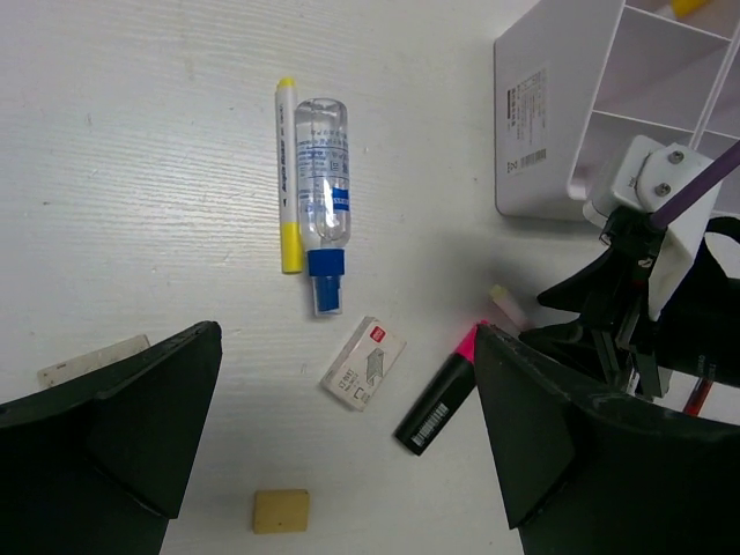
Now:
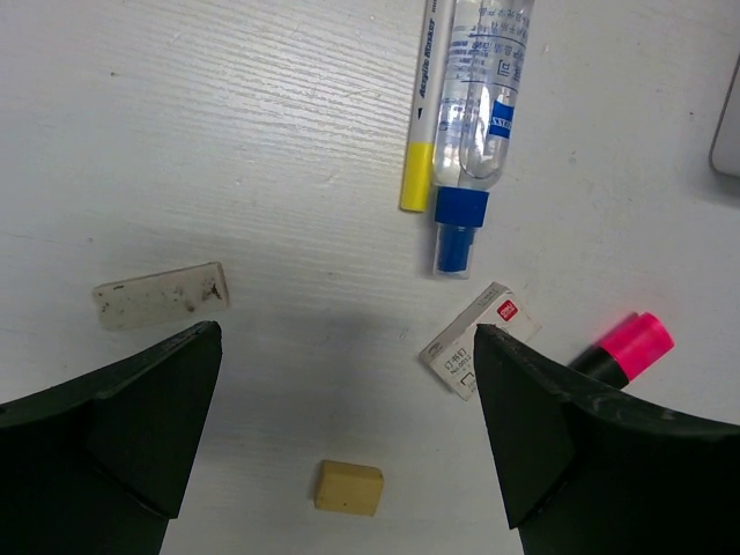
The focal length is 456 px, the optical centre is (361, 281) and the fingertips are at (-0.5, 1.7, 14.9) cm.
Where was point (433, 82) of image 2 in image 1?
[290, 181]
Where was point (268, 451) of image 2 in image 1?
[206, 493]
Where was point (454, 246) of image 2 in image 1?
[327, 291]
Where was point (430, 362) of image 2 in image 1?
[328, 386]
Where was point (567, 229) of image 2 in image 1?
[410, 269]
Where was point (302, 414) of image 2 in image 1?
[230, 453]
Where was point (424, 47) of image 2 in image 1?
[280, 158]
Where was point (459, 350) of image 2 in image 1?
[347, 371]
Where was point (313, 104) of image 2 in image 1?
[206, 206]
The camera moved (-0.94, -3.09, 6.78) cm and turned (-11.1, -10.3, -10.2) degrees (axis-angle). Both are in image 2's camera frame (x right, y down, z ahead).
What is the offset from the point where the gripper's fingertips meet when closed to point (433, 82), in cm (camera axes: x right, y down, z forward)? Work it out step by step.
Same point in image 1: (290, 181)
Lens distortion: small
With the camera's turn undone = (290, 181) rotated by (11.1, 10.3, 10.2) degrees = (398, 80)
Disparity in x = 398 - 433 = -35 px
Pixels from centre = 398 - 361 = 37 px
Depth = (focal length · move right - pixels from centre · move ahead) / disparity = (456 · (-0.94) - 37 · 6.78) / (-35) = (-428.64 - 250.86) / (-35) = -679.5 / (-35) = 19.4 cm
Right of the camera = (x - centre x) · depth / focal length = (433 - 361) · 19.4 / 456 = 3.1 cm
Down from the camera = (y - centre y) · depth / focal length = (82 - 281) · 19.4 / 456 = -8.5 cm
From the fingertips = (right, down, depth) - fingertips = (3.1, -8.5, 19.4) - (-0.5, 1.7, 14.9) = (3.6, -10.2, 4.5) cm
Between the fingers? no
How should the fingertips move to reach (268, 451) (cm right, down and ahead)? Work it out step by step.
Same point in image 1: (206, 493)
Lens distortion: small
With the camera's turn undone = (206, 493) rotated by (11.1, 10.3, 10.2) degrees = (276, 366)
Disparity in y = 366 - 451 = -85 px
Pixels from centre = 366 - 281 = 85 px
Depth = (focal length · move down - pixels from centre · move ahead) / disparity = (456 · (-3.09) - 85 · 6.78) / (-85) = (-1409.04 - 576.3) / (-85) = -1985.34 / (-85) = 23.4 cm
Right of the camera = (x - centre x) · depth / focal length = (268 - 361) · 23.4 / 456 = -4.8 cm
Down from the camera = (y - centre y) · depth / focal length = (451 - 281) · 23.4 / 456 = 8.7 cm
From the fingertips = (right, down, depth) - fingertips = (-4.8, 8.7, 23.4) - (-0.5, 1.7, 14.9) = (-4.3, 7.0, 8.5) cm
Between the fingers? no
